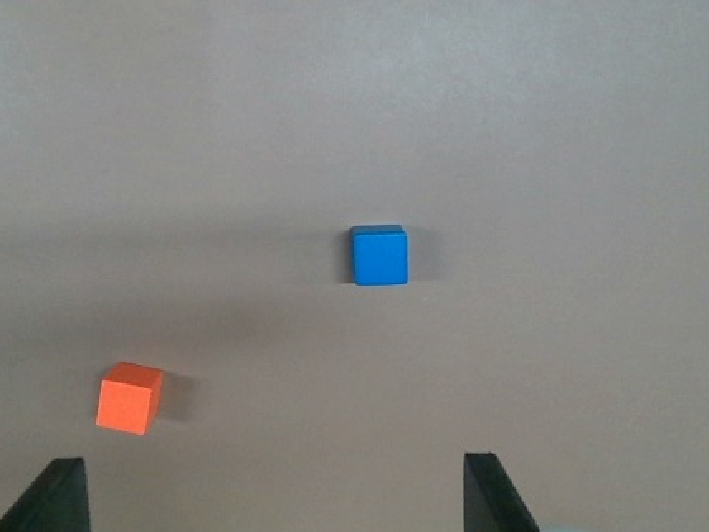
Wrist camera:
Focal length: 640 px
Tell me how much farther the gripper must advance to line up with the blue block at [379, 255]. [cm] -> 43.1 cm or so.
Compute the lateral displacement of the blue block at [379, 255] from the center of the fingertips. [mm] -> I'd say 71 mm right.
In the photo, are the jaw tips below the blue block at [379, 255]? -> Yes.
